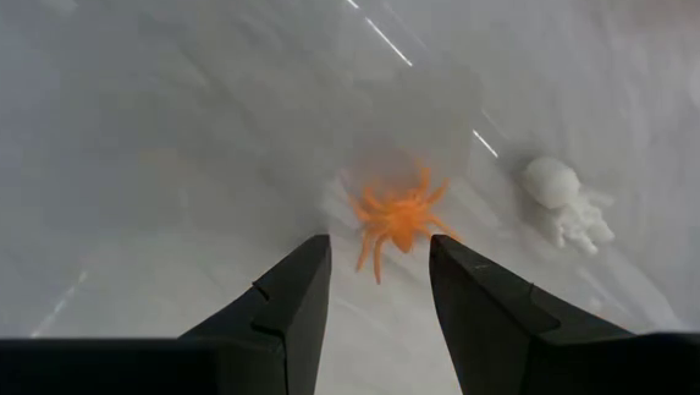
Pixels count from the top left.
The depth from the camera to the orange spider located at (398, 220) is 111 millimetres.
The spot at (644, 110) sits 112 millimetres from the camera.
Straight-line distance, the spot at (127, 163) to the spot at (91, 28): 29 millimetres.
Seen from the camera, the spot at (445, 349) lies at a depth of 136 millimetres.
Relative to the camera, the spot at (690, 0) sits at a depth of 101 millimetres.
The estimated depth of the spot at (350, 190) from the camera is 105 millimetres.
